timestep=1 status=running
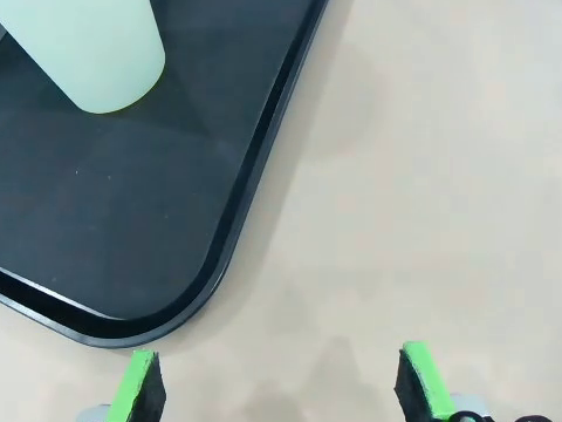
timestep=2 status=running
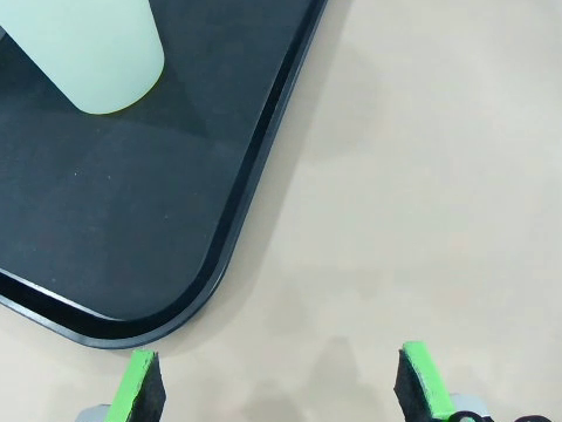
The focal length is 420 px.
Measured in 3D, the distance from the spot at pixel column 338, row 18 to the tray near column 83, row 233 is 0.202 meters.
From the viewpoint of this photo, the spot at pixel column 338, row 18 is 0.255 meters away.
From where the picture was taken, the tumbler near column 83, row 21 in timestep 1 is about 0.165 meters away.
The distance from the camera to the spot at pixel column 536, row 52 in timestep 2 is 0.244 meters.
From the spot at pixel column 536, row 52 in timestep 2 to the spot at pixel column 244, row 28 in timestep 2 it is 0.200 meters.
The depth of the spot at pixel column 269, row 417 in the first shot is 0.174 meters.
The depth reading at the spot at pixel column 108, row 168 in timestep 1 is 0.220 meters.
